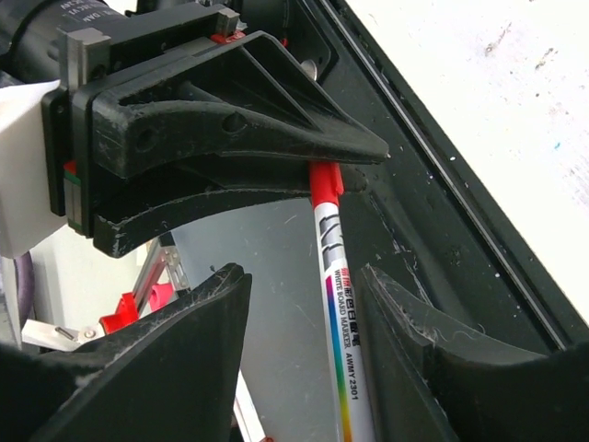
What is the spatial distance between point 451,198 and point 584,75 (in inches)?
4.44

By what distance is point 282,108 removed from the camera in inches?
6.71

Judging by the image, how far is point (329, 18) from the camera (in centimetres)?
37.7

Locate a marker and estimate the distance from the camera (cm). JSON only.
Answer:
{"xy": [334, 295], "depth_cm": 13.4}

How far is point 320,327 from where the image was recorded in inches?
17.10

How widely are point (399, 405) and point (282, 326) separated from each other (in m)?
0.431

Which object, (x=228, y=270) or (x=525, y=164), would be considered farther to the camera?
(x=525, y=164)

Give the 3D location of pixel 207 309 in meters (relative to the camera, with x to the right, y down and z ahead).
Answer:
(-0.020, 0.021, 0.094)

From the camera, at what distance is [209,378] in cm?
8.9

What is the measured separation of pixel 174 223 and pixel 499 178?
21.7 centimetres

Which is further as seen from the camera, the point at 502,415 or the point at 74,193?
the point at 74,193

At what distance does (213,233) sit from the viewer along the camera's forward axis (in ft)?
2.041

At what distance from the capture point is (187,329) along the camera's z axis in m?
0.082

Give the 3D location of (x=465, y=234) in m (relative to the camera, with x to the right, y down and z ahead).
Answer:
(0.127, 0.010, 0.292)

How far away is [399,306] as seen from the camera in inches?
3.72

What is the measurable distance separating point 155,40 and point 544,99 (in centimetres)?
22.6

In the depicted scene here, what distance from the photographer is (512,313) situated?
269 millimetres

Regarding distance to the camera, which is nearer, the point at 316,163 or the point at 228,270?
the point at 228,270
